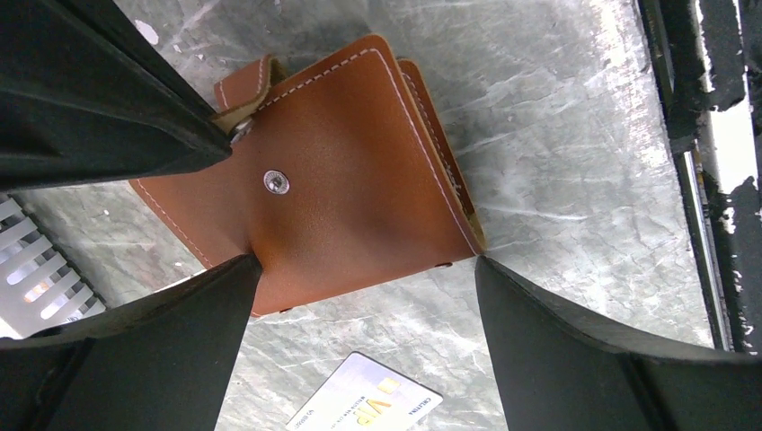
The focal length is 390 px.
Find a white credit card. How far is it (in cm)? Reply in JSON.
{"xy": [368, 400], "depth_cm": 20.5}
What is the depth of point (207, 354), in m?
0.108
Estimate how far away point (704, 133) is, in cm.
11.9
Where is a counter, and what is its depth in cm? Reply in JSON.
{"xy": [557, 180], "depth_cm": 13.2}
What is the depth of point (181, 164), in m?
0.096
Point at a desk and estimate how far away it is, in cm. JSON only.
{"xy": [557, 135], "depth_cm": 12.5}
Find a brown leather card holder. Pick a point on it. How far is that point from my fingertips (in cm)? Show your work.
Where the fingertips would meet: at (364, 263), depth ~ 14.9 cm
Brown leather card holder: at (350, 171), depth ~ 12.2 cm
Ahead = object depth - fingertip depth = 12.2 - 14.9 = -2.7 cm
Right of the fingertips ~ -0.3 cm
Down from the fingertips ~ -3.2 cm
Total distance = sqrt(ahead**2 + right**2 + down**2) = sqrt((-2.7)**2 + (-0.3)**2 + (-3.2)**2) = 4.2 cm
